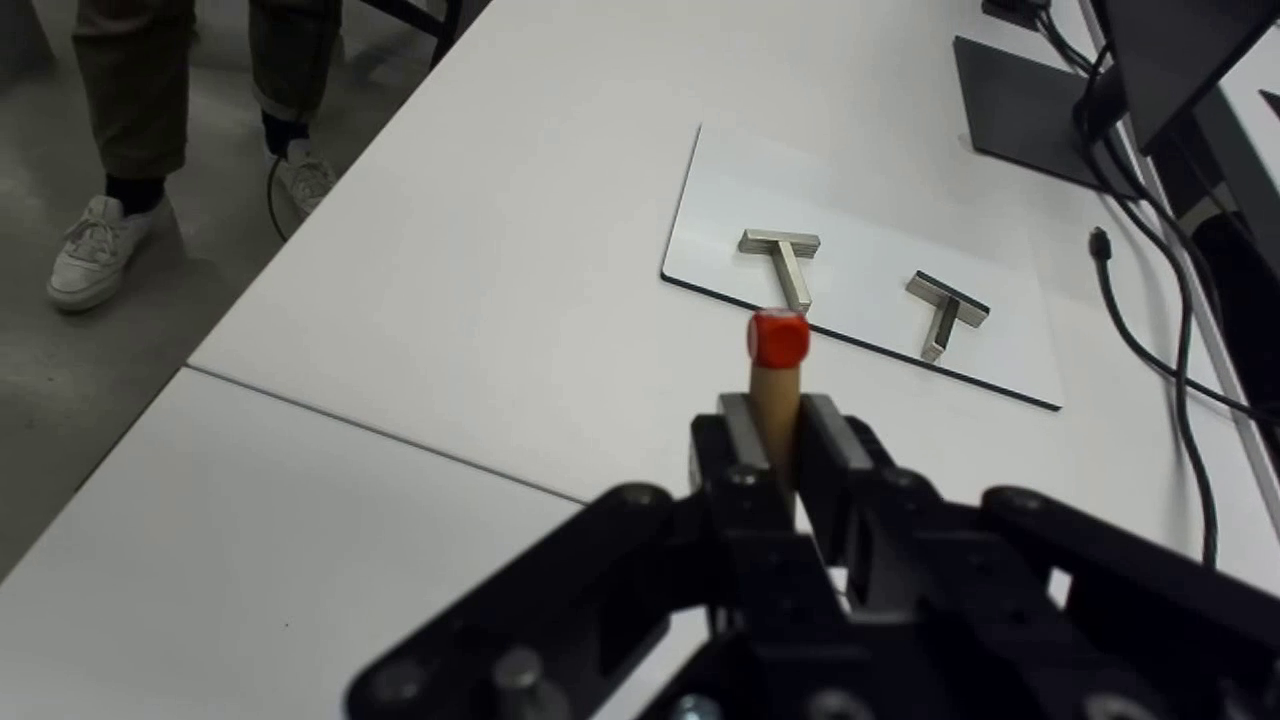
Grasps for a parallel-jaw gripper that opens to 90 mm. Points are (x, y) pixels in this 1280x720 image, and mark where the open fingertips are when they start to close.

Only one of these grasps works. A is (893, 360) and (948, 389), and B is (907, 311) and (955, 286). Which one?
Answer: B

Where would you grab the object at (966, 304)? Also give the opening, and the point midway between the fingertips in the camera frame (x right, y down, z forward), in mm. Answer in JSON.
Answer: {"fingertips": [[914, 315], [959, 348]], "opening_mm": 37, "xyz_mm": [207, -20, 511]}

